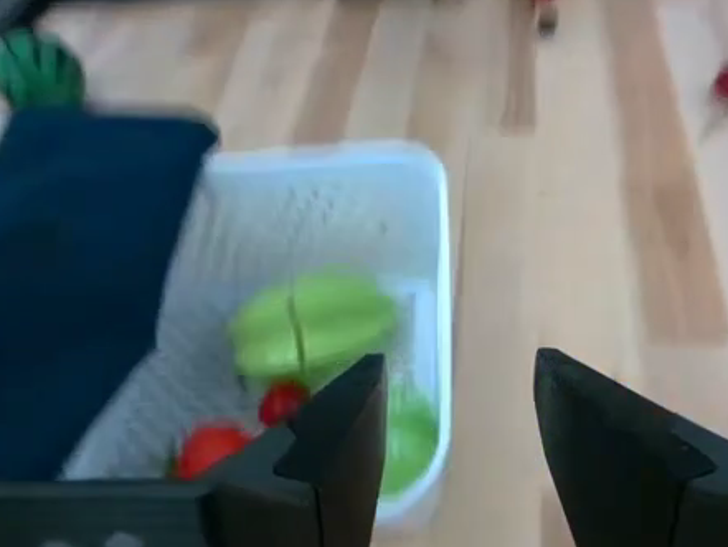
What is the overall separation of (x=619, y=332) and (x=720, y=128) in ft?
0.545

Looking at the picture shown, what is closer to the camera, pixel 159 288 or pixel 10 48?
pixel 159 288

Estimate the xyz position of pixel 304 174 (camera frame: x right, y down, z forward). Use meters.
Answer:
(-0.027, -0.046, 0.250)

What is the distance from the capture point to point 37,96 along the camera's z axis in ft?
1.418

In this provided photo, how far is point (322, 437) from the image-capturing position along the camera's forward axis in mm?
70

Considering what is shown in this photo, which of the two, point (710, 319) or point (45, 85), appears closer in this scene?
point (710, 319)

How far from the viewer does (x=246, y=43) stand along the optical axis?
1.568 feet

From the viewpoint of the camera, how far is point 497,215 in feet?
1.017

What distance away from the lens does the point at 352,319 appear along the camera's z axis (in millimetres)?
247

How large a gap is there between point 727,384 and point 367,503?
21.9 cm

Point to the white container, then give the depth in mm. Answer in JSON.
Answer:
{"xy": [372, 187], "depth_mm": 246}

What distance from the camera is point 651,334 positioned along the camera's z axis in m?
0.248

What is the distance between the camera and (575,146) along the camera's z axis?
33.0cm

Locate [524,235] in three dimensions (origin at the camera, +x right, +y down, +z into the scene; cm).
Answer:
(9.1, -2.2, 29.8)

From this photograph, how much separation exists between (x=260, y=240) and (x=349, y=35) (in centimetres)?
25.6

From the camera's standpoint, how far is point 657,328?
0.250 metres

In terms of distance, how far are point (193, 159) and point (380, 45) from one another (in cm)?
24.9

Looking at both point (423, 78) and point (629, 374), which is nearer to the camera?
point (629, 374)
